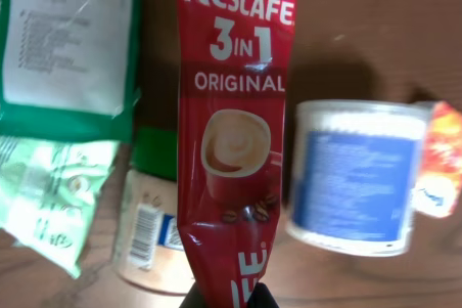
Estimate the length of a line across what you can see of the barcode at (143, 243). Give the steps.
True size ≈ 3.2 cm
Endpoints: (139, 266), (151, 207)
Size in pixels = sqrt((151 - 139)^2 + (266 - 207)^2) = 60 px
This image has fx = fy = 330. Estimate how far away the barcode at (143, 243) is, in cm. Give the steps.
Distance = focal length * true size / size in pixels = 330 * 3.2 / 60 = 17.6 cm
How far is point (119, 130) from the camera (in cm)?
19.0
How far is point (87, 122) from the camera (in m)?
0.186
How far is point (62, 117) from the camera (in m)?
0.182
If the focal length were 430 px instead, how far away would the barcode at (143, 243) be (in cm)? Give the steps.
Distance = focal length * true size / size in pixels = 430 * 3.2 / 60 = 22.9 cm
